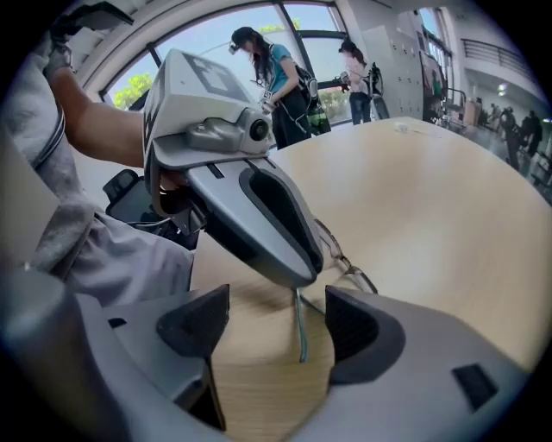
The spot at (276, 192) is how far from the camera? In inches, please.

About 5.2 in.

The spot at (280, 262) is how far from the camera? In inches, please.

About 3.8 in.

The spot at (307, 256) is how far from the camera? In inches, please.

About 4.4 in.

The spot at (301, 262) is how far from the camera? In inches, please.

About 4.2 in.

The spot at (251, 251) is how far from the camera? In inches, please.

About 3.8 in.

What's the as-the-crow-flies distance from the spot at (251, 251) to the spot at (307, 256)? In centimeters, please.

Around 4.9 cm, point to point.

